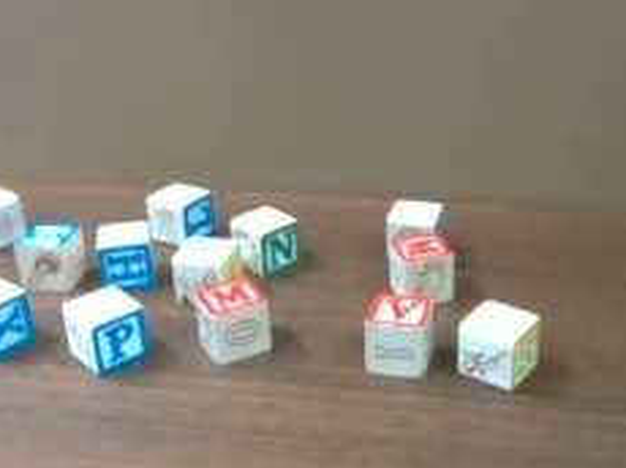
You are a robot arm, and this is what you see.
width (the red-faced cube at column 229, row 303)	34 mm
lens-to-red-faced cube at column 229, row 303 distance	446 mm
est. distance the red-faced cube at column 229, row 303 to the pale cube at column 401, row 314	87 mm
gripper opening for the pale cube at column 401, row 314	34 mm
